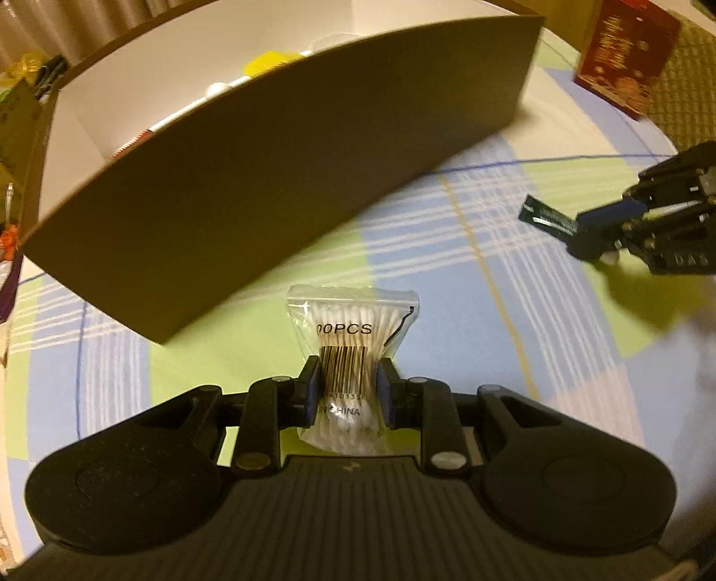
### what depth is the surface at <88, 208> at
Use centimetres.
roughly 9.2 centimetres

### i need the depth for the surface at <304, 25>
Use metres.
roughly 0.297 metres

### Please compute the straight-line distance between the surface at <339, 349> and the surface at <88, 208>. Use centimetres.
roughly 12.2 centimetres

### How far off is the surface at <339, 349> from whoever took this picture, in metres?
roughly 0.149 metres

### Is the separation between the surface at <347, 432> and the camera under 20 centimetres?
yes

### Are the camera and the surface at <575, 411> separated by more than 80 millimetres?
yes

